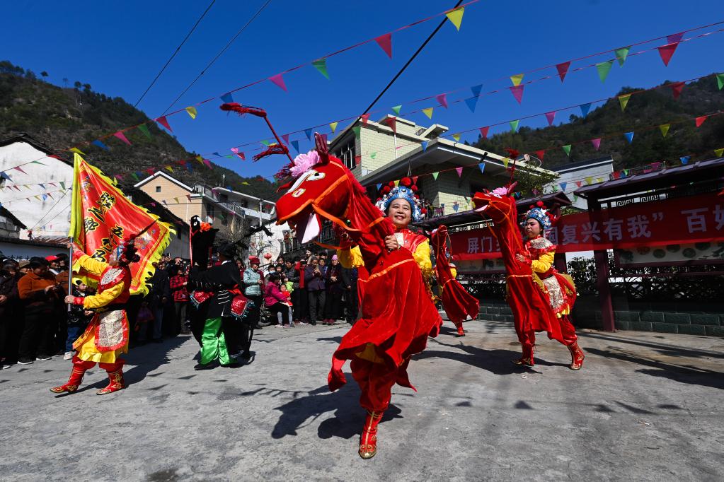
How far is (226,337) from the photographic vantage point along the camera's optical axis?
5.47 metres

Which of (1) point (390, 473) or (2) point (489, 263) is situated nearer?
(1) point (390, 473)

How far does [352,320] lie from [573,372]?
6565mm

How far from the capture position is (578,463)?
90.4 inches

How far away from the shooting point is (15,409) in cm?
373

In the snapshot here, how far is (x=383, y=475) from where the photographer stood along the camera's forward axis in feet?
7.32

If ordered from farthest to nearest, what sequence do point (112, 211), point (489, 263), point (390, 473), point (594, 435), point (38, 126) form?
1. point (38, 126)
2. point (489, 263)
3. point (112, 211)
4. point (594, 435)
5. point (390, 473)

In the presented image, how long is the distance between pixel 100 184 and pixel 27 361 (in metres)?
3.40

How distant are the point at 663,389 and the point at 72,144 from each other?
4771cm

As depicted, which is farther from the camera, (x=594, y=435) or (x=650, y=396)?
(x=650, y=396)

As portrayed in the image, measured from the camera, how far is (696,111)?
141ft

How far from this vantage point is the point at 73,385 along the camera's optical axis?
4270 millimetres

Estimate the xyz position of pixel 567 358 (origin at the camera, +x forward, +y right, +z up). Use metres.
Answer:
(5.27, 2.85, -1.64)

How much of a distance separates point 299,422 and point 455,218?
8815 millimetres

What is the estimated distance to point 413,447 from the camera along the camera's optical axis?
2.58 m

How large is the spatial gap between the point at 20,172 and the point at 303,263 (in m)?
21.0

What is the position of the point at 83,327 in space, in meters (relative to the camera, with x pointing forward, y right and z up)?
(6.89, -5.06, -1.57)

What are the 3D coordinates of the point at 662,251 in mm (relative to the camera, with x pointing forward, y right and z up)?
(7363, 5819, -199)

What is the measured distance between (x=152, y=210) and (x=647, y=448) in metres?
27.8

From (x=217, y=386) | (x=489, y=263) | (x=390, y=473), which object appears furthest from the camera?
(x=489, y=263)

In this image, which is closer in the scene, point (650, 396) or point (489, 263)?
point (650, 396)

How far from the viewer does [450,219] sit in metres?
11.2

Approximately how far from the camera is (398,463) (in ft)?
7.77
